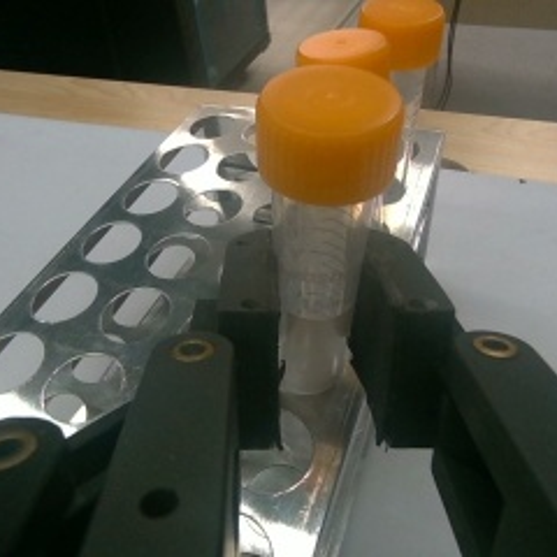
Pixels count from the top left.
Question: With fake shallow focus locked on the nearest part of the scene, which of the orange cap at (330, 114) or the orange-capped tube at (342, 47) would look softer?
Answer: the orange-capped tube

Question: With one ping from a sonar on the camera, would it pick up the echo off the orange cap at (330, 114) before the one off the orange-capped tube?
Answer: yes

